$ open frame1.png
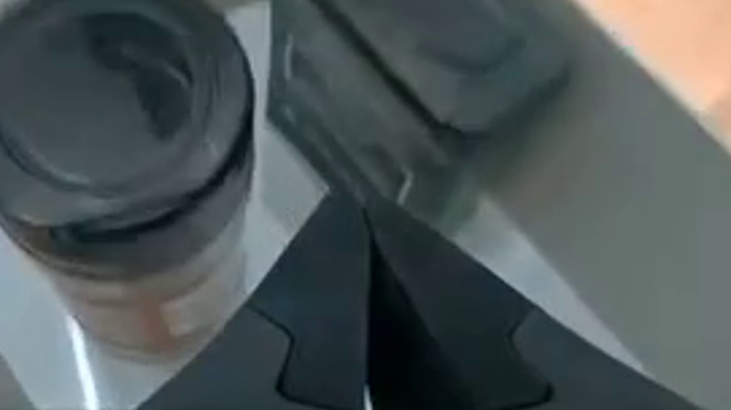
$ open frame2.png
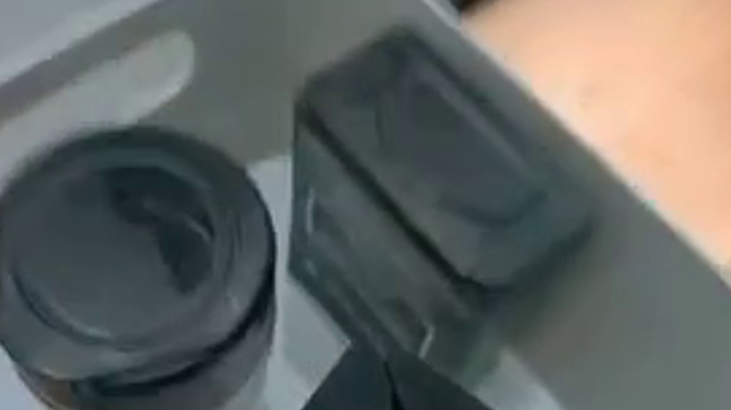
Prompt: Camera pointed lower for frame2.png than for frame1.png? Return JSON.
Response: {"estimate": "no"}

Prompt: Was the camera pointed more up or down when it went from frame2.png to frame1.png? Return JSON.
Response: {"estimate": "down"}

